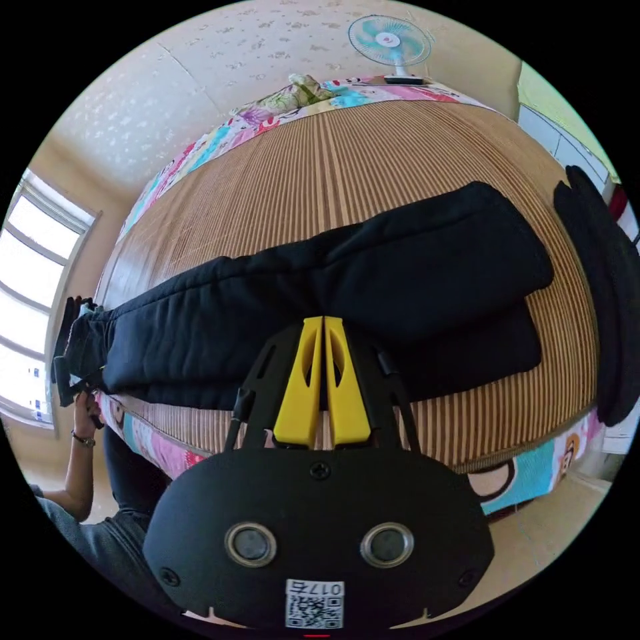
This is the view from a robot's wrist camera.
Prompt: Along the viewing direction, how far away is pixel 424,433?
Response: 0.111 m

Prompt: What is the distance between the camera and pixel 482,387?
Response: 0.104 m

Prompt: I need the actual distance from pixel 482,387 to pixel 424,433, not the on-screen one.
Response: 0.056 m

